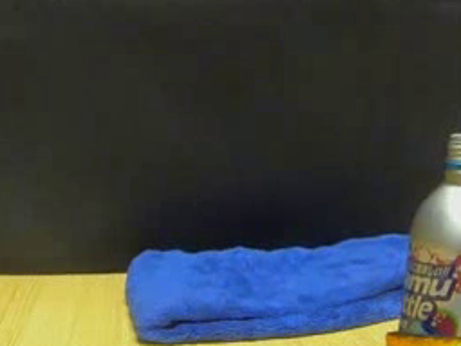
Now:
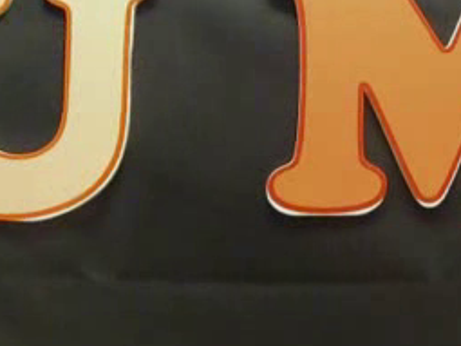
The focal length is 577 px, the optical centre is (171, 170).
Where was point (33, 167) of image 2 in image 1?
out of view
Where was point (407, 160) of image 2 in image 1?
out of view
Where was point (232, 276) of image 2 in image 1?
out of view
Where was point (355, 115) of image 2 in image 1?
out of view
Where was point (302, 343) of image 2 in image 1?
[258, 61]
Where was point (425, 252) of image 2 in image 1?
out of view
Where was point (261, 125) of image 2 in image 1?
out of view
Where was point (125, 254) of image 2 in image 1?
out of view
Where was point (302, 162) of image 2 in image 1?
out of view
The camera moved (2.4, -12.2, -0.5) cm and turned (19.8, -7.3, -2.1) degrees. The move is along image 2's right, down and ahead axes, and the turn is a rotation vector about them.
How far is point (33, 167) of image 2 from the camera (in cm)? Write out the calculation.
Match in image 1: out of view, so can't triangulate
Estimated depth ≈ 58.2 cm
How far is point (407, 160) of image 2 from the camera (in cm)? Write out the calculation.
Match in image 1: out of view, so can't triangulate
Estimated depth ≈ 53.4 cm
